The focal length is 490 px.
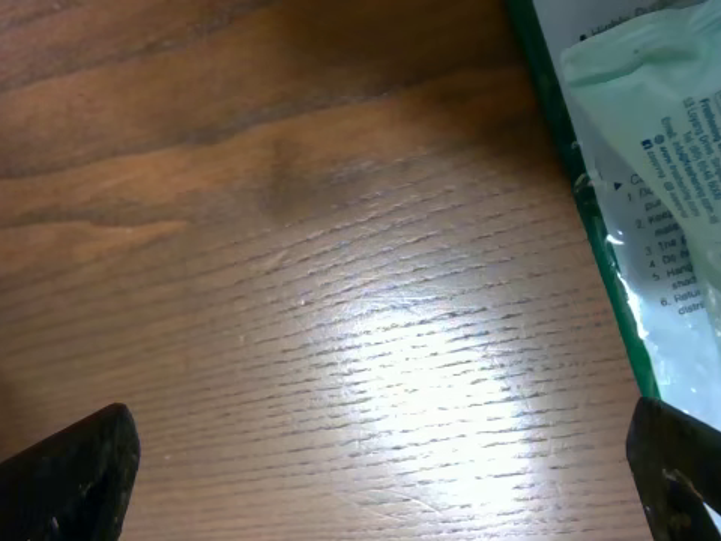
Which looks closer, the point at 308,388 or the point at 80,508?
the point at 80,508

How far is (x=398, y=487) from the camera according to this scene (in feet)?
0.537

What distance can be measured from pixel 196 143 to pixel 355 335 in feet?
0.236

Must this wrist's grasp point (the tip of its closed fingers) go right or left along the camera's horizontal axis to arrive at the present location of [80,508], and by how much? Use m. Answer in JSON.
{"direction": "left", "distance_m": 0.048}

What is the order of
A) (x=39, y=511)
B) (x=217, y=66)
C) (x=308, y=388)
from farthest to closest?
(x=308, y=388) > (x=217, y=66) > (x=39, y=511)

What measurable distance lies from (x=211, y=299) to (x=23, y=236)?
0.218 feet

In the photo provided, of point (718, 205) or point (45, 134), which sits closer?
point (718, 205)

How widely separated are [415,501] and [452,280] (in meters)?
0.081

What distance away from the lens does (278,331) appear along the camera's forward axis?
153mm

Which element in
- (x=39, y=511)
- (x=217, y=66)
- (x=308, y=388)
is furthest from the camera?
(x=308, y=388)

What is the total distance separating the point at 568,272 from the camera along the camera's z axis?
12.9 centimetres

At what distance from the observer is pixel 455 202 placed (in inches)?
5.07

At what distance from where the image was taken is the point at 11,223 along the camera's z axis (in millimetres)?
160

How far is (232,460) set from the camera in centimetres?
17.5

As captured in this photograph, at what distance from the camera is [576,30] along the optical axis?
0.105 metres

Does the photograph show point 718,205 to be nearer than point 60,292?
Yes

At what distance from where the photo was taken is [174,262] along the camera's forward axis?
152 millimetres

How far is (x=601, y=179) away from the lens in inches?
4.46

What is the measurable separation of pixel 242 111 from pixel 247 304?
0.057m

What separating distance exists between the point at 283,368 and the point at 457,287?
62 mm

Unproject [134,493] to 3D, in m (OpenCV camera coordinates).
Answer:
(-0.088, 0.087, 0.190)

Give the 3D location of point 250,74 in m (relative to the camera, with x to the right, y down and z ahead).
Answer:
(-0.029, -0.052, 0.128)

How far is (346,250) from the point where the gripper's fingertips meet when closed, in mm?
60

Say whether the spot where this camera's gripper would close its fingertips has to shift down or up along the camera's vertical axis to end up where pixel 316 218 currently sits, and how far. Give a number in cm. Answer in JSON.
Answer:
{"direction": "up", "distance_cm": 4.9}

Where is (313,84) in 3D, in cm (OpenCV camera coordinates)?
(-1.2, -4.8, 12.6)

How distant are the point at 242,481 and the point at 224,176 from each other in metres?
0.110

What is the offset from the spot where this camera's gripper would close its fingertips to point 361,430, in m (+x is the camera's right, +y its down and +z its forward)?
(-0.002, 0.018, 0.064)
